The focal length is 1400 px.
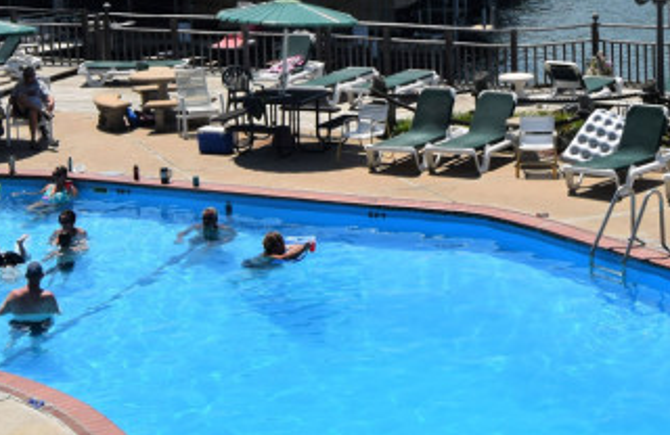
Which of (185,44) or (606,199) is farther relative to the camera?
(185,44)

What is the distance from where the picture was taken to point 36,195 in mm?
19446

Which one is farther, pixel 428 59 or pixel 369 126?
pixel 428 59

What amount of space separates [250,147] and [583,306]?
290 inches

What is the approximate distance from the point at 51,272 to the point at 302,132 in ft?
19.9

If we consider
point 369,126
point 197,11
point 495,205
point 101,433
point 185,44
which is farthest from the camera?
point 197,11

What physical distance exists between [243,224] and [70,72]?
396 inches

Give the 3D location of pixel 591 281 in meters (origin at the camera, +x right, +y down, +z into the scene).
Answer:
(2.75, 0.69, 14.92)

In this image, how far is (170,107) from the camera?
2196cm

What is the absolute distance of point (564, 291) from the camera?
14948mm

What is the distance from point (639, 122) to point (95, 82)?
11.6 meters

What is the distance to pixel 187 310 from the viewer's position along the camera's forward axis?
15598 mm

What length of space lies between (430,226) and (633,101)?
223 inches

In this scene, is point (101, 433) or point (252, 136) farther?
point (252, 136)

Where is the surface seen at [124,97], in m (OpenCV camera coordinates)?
(-3.48, -2.01, 23.42)

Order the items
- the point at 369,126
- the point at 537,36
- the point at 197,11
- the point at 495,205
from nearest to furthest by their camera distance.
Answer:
1. the point at 495,205
2. the point at 369,126
3. the point at 197,11
4. the point at 537,36

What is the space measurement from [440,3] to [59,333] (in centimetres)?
3037

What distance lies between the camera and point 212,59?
27.3 m

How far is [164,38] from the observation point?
28305 mm

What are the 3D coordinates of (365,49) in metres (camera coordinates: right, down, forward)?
(0.60, -3.32, 27.44)

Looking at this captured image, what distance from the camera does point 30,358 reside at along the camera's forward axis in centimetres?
1443

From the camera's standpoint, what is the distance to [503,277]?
1559 centimetres

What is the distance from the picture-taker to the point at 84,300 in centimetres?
1599
